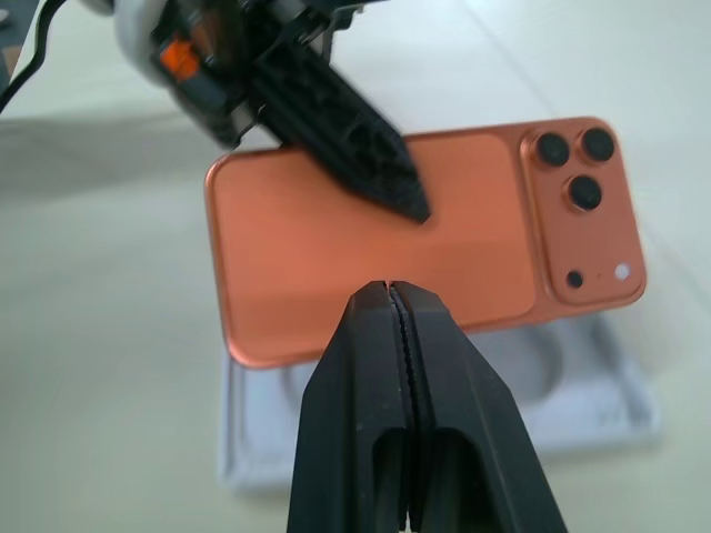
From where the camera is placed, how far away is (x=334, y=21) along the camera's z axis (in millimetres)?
151

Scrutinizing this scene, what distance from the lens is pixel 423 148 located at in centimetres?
14.8

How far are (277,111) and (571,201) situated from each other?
108mm

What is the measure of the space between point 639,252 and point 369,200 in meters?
0.106

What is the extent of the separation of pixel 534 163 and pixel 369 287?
0.327 feet

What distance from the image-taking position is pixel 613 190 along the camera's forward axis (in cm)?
16.4

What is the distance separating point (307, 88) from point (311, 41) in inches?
0.67

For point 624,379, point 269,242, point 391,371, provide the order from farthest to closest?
point 624,379
point 269,242
point 391,371

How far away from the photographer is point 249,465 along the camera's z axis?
7.05 inches

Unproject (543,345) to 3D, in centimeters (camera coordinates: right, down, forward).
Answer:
(9.3, 3.8, 20.9)

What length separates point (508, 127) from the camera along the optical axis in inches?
6.22

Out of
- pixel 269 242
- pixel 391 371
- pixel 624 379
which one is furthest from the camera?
pixel 624 379

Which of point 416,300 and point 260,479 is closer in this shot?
point 416,300

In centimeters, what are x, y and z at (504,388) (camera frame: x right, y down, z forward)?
(2.3, 1.8, 6.6)

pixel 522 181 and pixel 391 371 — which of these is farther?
pixel 522 181

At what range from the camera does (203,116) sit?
0.456 ft

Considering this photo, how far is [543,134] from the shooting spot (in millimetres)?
159

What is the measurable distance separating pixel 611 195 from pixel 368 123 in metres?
0.098

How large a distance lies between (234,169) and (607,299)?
0.139 m

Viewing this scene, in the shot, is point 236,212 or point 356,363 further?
point 236,212

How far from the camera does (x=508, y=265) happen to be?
15.2cm

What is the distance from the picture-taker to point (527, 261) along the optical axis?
0.504ft

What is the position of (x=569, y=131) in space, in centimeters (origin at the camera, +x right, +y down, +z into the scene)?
(8.3, -5.1, 16.4)
